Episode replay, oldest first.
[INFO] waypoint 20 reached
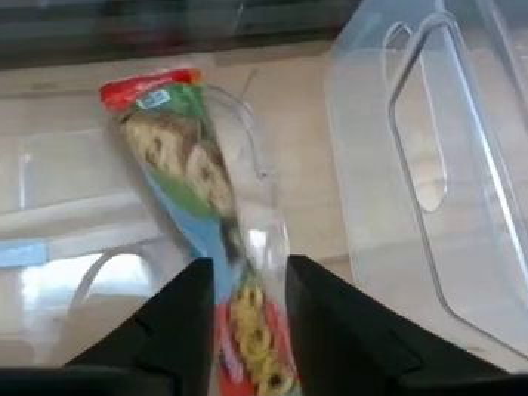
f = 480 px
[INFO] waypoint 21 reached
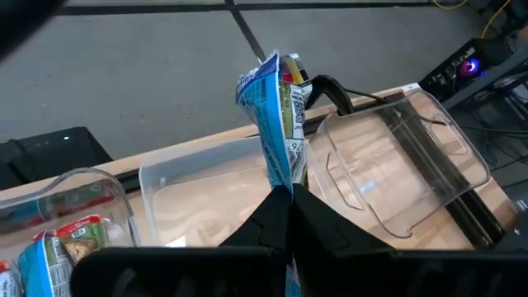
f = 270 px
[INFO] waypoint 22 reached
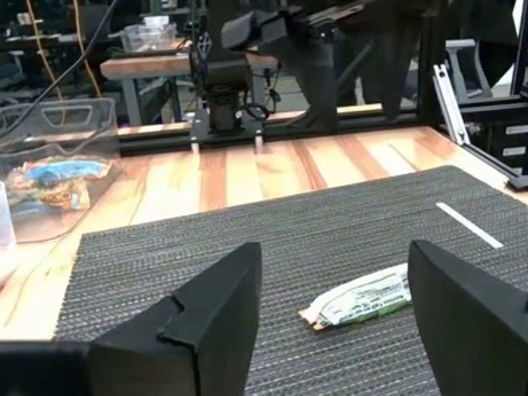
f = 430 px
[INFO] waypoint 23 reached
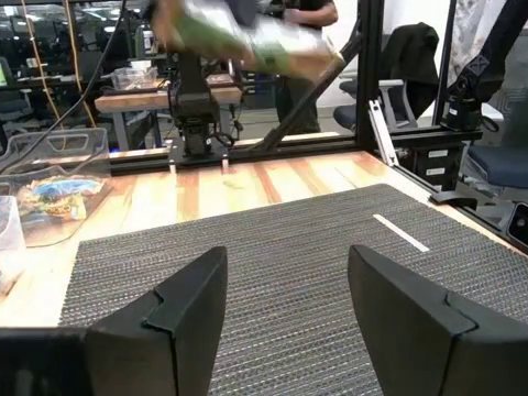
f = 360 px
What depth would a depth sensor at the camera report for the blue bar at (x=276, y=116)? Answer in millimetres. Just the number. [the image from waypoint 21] 102
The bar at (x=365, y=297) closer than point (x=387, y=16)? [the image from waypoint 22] No.
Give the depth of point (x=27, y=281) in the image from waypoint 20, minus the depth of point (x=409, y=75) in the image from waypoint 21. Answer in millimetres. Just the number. -1964
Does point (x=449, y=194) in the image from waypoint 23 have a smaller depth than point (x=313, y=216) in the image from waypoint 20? No.
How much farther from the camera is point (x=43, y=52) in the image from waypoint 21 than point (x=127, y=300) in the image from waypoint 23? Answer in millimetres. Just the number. 820
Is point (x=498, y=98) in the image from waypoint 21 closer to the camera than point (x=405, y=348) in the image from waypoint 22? No.
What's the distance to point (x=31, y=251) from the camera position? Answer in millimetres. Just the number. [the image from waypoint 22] 482
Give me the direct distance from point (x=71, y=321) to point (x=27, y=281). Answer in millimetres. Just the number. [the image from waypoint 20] 20
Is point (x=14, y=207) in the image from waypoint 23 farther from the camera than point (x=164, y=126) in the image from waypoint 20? Yes.
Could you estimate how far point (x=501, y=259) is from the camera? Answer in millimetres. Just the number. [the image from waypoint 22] 387
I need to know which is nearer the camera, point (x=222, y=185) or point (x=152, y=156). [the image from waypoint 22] point (x=222, y=185)
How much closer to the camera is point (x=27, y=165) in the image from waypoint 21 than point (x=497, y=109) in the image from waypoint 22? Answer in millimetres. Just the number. 188
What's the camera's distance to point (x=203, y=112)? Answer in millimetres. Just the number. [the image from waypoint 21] 1317
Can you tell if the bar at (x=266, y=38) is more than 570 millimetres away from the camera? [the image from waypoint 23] No.
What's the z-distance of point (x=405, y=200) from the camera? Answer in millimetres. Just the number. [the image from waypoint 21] 451
